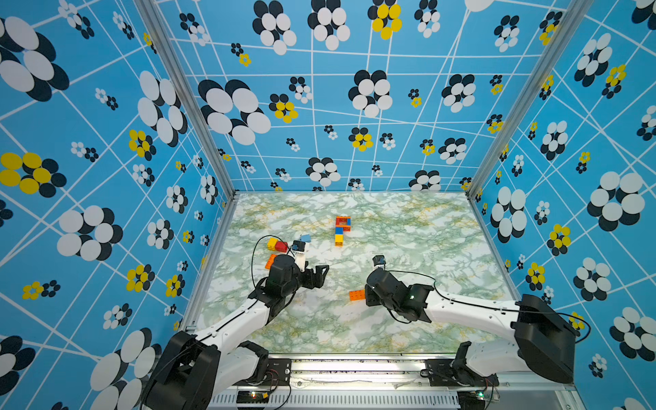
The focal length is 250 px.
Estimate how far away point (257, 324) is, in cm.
60.2
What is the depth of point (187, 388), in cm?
40.5
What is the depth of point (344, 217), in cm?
110.3
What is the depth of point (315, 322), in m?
0.85
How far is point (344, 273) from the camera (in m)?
0.96
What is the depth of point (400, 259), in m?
0.99
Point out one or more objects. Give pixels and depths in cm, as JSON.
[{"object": "orange lego plate", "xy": [343, 222], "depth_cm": 110.4}]
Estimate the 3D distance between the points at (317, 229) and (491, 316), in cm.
73.0
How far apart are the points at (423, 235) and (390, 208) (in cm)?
19.4
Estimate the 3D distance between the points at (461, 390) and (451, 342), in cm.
12.6
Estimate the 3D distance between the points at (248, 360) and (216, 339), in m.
0.19
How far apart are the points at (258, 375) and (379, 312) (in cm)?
41.7
